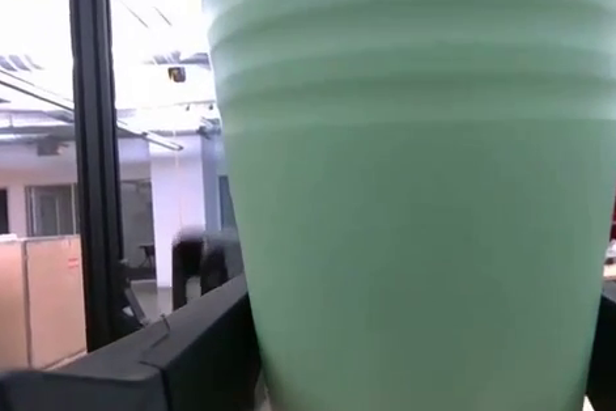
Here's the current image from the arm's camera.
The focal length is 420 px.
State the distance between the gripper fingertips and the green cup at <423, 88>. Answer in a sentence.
Measured from the fingertips, the green cup at <423, 88> is 6.5 centimeters away.
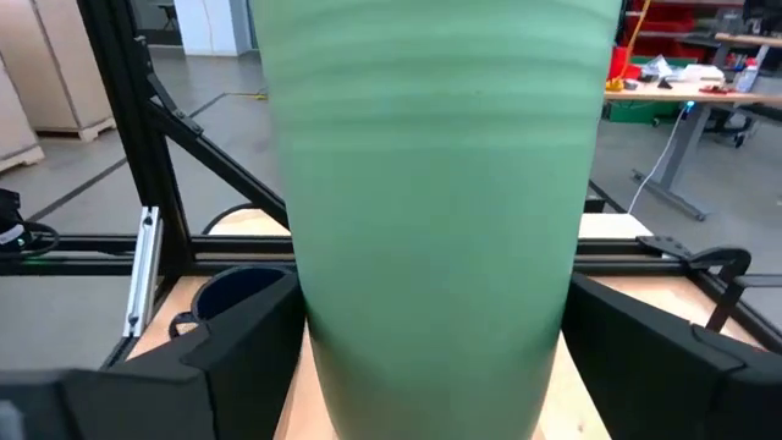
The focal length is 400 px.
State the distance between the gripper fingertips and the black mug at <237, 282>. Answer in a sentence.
Measured from the fingertips, the black mug at <237, 282> is 34.4 centimeters away.
